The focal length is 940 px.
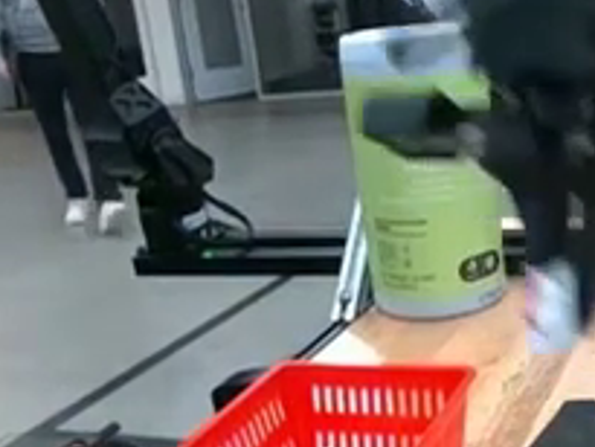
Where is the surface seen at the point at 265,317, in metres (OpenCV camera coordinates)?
(-0.090, 0.314, 3.172)

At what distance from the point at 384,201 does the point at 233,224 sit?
0.898 ft

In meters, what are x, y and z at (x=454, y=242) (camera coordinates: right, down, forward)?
(0.116, 0.014, 0.684)

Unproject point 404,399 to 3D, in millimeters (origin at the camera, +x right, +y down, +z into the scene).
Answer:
(55, 89, 474)

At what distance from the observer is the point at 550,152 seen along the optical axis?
350 millimetres

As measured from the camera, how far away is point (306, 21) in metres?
5.02

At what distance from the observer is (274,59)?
510.0 centimetres

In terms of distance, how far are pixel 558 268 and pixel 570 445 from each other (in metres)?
0.28

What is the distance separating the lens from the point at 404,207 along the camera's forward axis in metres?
0.68

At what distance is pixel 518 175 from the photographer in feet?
1.19

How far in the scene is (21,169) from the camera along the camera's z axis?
5.67 m

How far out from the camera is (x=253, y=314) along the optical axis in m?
3.22

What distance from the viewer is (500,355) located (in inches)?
24.22

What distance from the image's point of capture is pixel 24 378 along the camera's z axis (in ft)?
9.57
